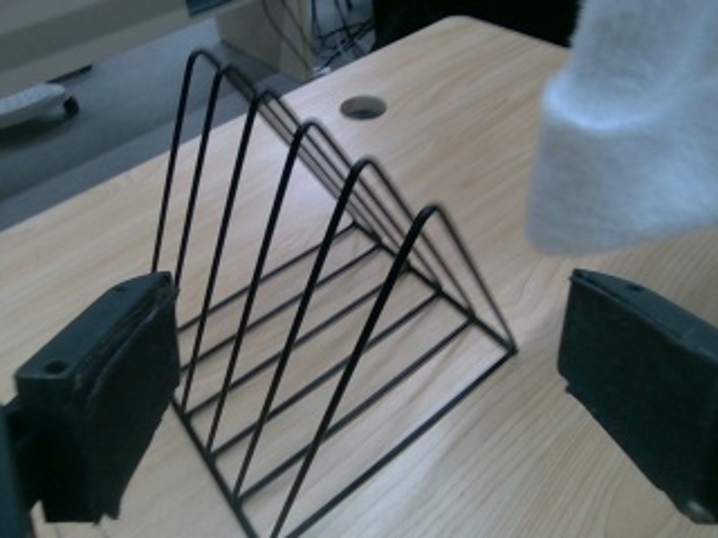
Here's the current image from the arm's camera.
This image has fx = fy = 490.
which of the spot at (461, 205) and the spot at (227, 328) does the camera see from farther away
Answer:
That's the spot at (461, 205).
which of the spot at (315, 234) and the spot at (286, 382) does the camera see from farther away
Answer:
That's the spot at (315, 234).
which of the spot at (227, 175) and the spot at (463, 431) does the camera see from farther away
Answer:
That's the spot at (227, 175).
